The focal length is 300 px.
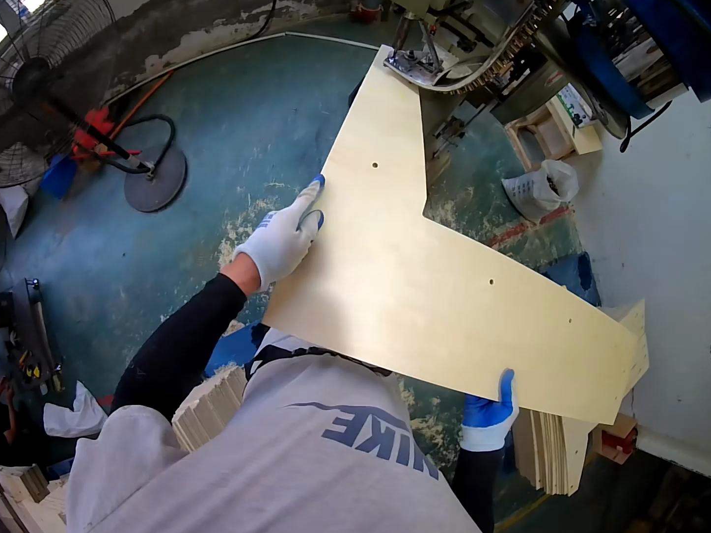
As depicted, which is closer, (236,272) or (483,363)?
(236,272)

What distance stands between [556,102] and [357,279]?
1634 mm

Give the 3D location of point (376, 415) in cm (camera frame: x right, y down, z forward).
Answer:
(2.7, 17.2, 31.7)

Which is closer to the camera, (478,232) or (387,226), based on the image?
(387,226)

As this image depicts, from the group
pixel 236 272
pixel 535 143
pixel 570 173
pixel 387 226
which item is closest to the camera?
pixel 236 272

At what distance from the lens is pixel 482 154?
5.244 ft

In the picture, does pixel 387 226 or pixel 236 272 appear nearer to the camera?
pixel 236 272

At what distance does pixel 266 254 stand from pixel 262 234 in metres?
0.03

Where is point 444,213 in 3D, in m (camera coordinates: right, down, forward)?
(0.474, -0.282, 1.543)

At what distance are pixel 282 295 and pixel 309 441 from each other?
20.7cm

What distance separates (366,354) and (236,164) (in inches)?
53.02

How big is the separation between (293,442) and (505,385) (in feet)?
1.13

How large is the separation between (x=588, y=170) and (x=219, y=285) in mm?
2113

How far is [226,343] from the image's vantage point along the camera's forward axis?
1.34m

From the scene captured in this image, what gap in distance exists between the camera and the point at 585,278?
1.51 m

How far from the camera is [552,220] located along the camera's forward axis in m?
1.65

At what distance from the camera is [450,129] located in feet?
3.56

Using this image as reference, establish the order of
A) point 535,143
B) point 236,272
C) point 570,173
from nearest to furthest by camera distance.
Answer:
point 236,272 < point 570,173 < point 535,143

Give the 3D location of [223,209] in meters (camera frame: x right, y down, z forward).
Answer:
(-0.649, -0.288, 1.376)

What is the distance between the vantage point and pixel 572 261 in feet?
5.08

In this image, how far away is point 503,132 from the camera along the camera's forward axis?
166.3 cm

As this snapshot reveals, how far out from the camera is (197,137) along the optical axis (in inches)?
54.03

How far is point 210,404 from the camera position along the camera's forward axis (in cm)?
79.7
